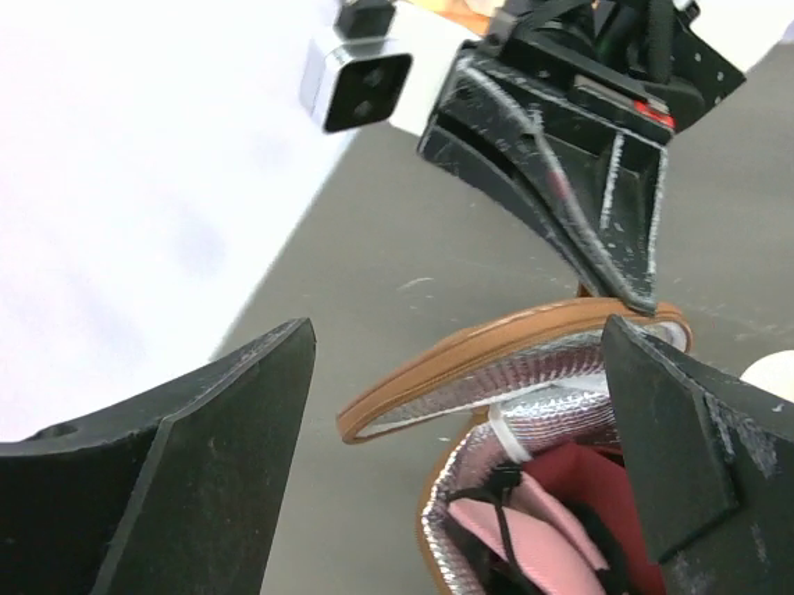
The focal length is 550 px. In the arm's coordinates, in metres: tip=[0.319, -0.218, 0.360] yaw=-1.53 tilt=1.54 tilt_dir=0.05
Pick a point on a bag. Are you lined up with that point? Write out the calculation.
Bag: at (526, 371)
Where the gripper would land if lowered vertically: (560, 527)
Error right in the image ≈ 0.008 m, after correcting for the viewing angle (in raw pixels, the point is left of the landing spot)
Error up in the image ≈ 0.026 m
Image right, in the arm's axes = (cos(yaw), sin(yaw)) = (cos(-1.53), sin(-1.53)) = (0.041, -0.999)
Image up, in the arm's axes = (-sin(yaw), cos(yaw)) = (0.999, 0.041)
Move = error right × image right + error up × image up = 0.008 × (0.041, -0.999) + 0.026 × (0.999, 0.041) = (0.026, -0.007) m
Target = tip + move = (0.319, -0.218) + (0.026, -0.007) = (0.345, -0.225) m
Distance to move = √(0.026² + (-0.007)²) = 0.027 m
Lined up (within 0.02 m)? 0.027 ≥ 0.02, so no
